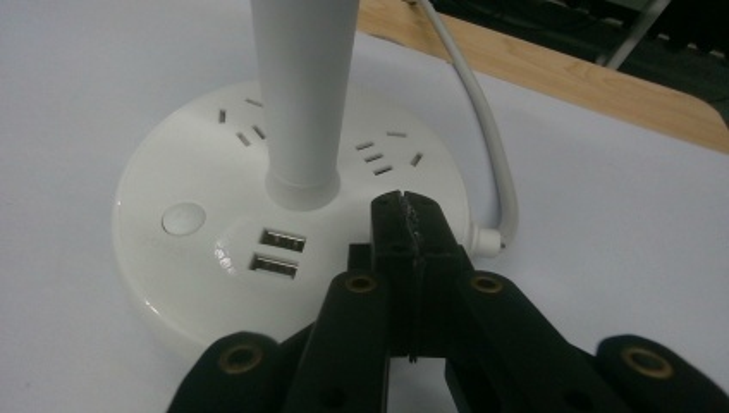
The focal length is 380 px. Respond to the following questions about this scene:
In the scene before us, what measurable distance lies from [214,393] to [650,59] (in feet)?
7.691

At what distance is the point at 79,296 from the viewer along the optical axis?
12.3 centimetres

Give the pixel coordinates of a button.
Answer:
[183,217]

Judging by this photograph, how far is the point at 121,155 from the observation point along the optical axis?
0.518 feet

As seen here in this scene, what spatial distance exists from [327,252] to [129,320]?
7.0 centimetres

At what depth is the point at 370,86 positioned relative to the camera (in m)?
0.210

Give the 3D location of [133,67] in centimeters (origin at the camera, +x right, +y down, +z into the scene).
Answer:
(-11.8, -7.1, 19.0)

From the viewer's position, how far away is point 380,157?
0.138 m

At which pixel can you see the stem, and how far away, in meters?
(300,95), 0.086 meters

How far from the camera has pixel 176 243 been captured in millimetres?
107

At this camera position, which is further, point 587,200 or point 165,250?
point 587,200

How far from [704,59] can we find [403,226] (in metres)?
2.527

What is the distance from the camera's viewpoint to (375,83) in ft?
0.696

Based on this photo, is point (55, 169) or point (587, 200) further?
point (587, 200)

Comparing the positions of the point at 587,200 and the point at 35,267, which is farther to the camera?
the point at 587,200

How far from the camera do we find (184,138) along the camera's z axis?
0.130 meters

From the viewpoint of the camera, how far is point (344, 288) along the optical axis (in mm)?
71

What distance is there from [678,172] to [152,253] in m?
0.257

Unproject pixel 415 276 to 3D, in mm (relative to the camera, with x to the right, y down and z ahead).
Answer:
(10, 14, 76)
